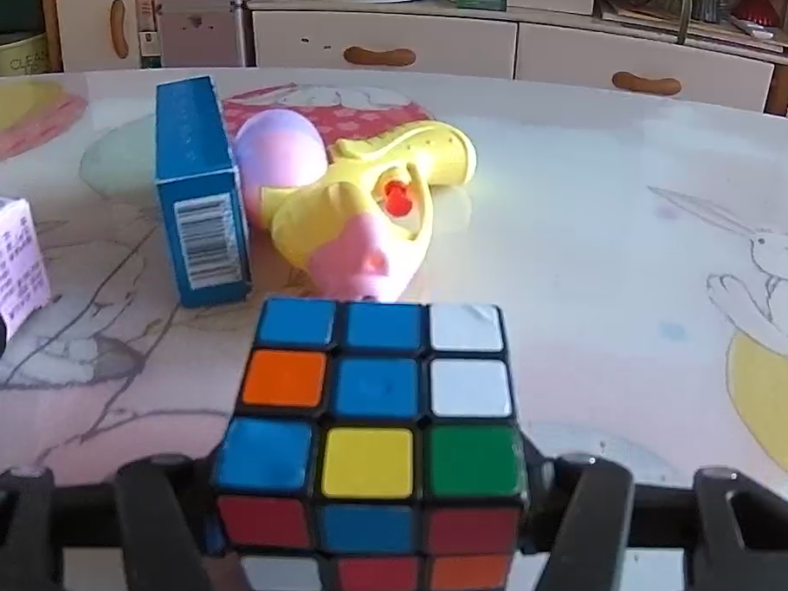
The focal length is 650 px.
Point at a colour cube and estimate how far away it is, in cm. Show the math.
Location: (369, 471)
Opposite edges: (219, 449), (524, 462)
Span in the image = sqrt((524 - 219)^2 + (462 - 449)^2) = 305 px
Actual span ≈ 4.4 cm
Distance = focal length * actual span / span in the image = 650 * 4.4 / 305 = 9.4 cm
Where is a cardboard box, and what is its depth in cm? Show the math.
Location: (196, 170)
Opposite edges: (159, 198), (239, 185)
Span in the image = sqrt((239 - 159)^2 + (198 - 185)^2) = 81 px
Actual span ≈ 2.5 cm
Distance = focal length * actual span / span in the image = 650 * 2.5 / 81 = 20.1 cm
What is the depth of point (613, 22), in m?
1.096
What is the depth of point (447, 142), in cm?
26.7
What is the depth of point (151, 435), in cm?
16.5
